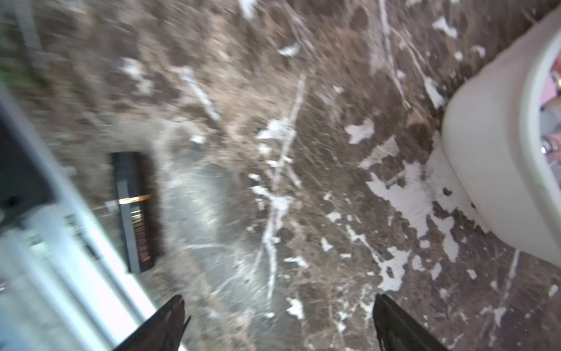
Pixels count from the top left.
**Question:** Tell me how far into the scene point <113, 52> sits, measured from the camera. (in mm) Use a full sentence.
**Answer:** Seen from the camera, point <113, 52> lies at a depth of 141 millimetres.

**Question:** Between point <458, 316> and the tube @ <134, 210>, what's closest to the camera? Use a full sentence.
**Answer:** Of point <458, 316> and the tube @ <134, 210>, the lower depth value goes to the tube @ <134, 210>.

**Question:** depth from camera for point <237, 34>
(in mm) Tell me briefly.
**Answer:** The distance from the camera to point <237, 34> is 146 millimetres.

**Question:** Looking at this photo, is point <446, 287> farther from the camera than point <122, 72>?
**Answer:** yep

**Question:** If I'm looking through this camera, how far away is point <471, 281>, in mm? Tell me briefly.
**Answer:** The picture puts point <471, 281> at a depth of 176 millimetres.

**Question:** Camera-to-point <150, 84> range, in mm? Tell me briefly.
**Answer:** In camera coordinates, point <150, 84> has a depth of 144 millimetres.

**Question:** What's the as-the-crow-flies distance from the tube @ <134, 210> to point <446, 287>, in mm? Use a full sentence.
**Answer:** The 3D distance between the tube @ <134, 210> and point <446, 287> comes to 265 millimetres.

